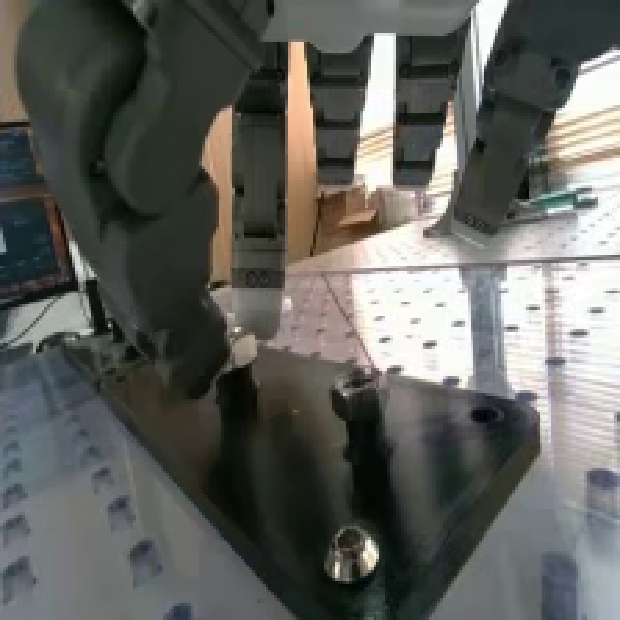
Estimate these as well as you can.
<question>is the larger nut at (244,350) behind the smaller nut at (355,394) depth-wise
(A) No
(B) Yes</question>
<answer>(B) Yes</answer>
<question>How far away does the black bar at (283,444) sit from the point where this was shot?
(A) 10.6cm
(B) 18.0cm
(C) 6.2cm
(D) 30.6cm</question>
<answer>(A) 10.6cm</answer>
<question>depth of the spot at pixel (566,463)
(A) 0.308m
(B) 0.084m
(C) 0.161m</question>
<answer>(B) 0.084m</answer>
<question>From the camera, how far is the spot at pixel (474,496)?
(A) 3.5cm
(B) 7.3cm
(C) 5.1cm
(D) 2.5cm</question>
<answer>(B) 7.3cm</answer>
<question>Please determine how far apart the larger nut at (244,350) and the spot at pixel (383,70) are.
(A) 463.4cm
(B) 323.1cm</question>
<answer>(B) 323.1cm</answer>
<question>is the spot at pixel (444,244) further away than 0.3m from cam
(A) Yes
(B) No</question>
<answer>(A) Yes</answer>
